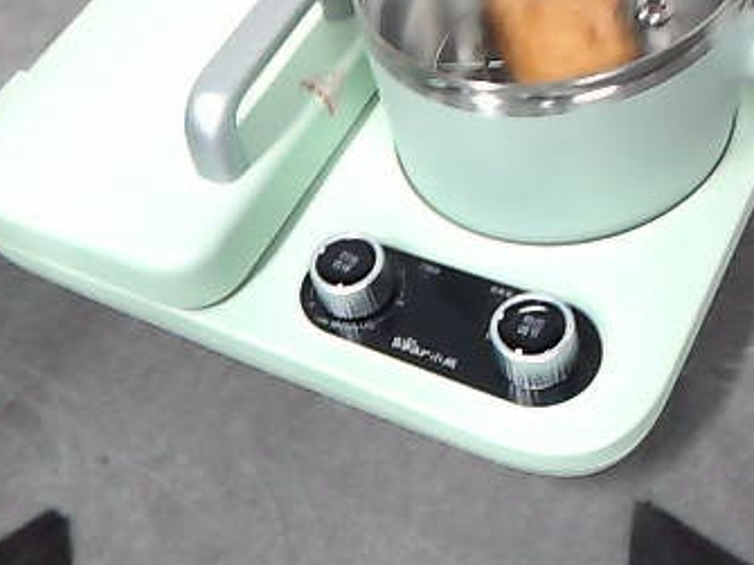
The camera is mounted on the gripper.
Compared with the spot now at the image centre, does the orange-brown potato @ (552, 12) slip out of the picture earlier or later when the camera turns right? later
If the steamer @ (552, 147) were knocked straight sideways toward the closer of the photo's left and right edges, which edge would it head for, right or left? right
